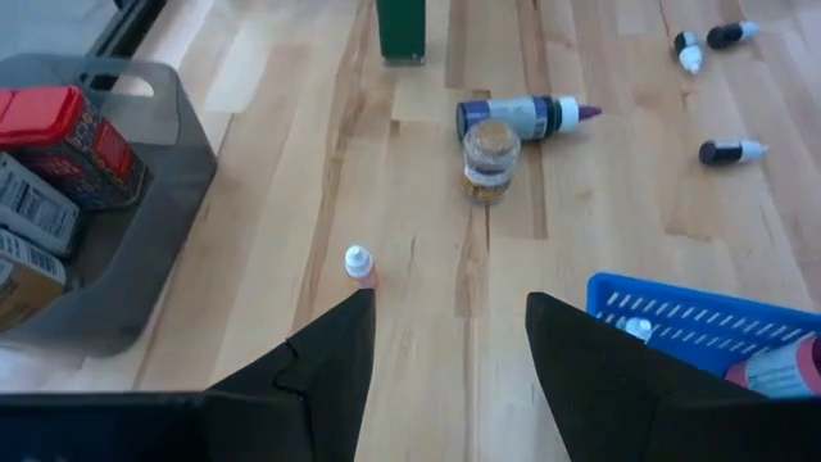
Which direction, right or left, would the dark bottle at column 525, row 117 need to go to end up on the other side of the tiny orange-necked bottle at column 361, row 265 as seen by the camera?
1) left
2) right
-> 1
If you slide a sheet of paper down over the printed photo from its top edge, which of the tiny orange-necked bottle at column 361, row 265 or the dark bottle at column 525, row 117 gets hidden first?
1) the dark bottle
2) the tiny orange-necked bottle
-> 1
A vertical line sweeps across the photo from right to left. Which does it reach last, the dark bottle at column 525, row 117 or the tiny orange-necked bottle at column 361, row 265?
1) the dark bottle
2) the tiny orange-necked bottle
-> 2
